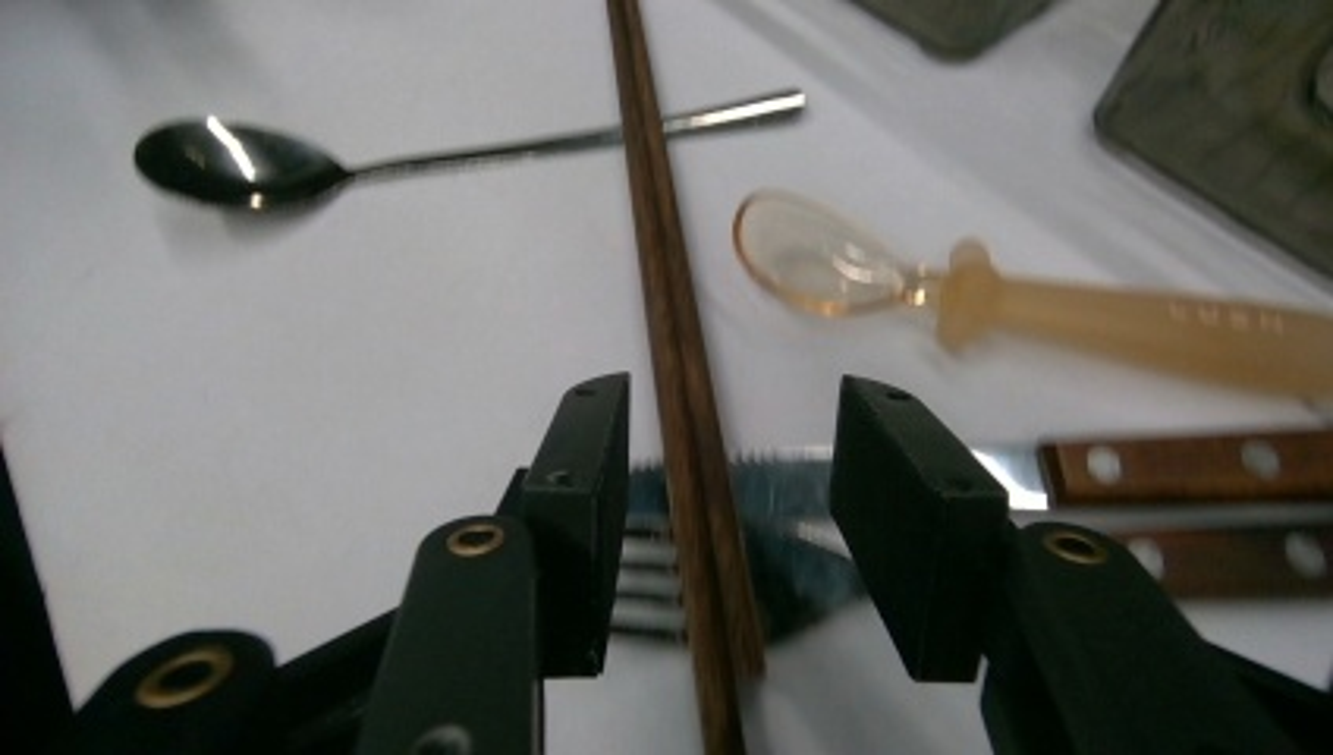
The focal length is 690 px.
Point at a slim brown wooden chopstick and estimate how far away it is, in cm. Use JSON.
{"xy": [715, 570], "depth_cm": 13.5}
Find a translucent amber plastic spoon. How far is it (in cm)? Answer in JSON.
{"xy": [1246, 344], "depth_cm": 13.5}
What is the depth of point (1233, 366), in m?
0.138
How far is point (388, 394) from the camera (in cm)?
16.4
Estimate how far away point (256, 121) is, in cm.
21.7
